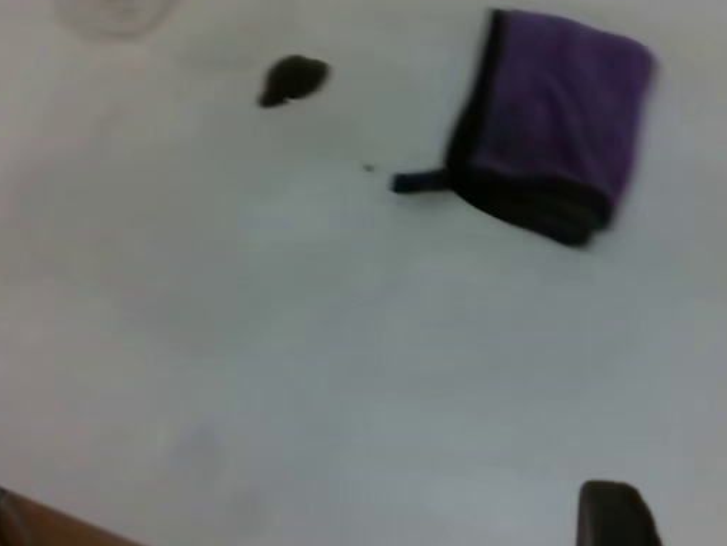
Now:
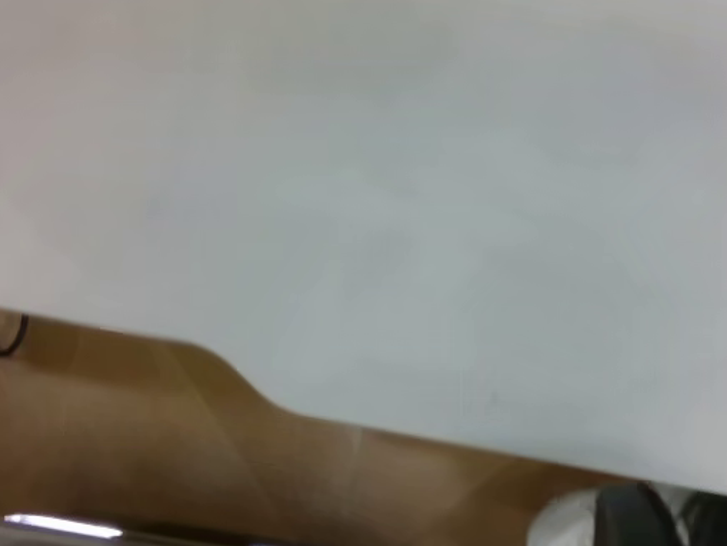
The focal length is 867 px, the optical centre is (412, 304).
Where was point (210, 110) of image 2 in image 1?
[369, 384]
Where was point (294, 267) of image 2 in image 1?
out of view
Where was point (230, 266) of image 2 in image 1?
[362, 538]
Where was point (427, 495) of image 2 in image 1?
out of view
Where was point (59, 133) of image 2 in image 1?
[231, 384]
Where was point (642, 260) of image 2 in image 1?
out of view
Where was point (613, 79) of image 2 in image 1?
out of view
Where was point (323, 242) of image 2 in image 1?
[454, 530]
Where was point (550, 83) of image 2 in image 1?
[698, 409]
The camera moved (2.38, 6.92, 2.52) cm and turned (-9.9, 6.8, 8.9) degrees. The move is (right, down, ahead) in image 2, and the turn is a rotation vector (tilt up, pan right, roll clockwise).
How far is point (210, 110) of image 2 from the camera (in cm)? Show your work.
Same point in image 1: (369, 384)
Lens distortion: small
Corrected for the turn = (369, 384) rotated by (9.9, -6.8, -8.9) degrees = (266, 248)
Shift in y = 248 - 110 = 138 px
Pixels from centre = 248 - 304 = -56 px
Depth = (focal length * move down - pixels from centre * move ahead) / shift = (867 * 6.92 - (-56) * 2.52) / 138 = (5999.64 - (-141.12)) / 138 = 6140.76 / 138 = 44.5 cm
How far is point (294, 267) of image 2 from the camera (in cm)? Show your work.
Same point in image 1: out of view, so can't triangulate
Depth by eye ≈ 43.7 cm
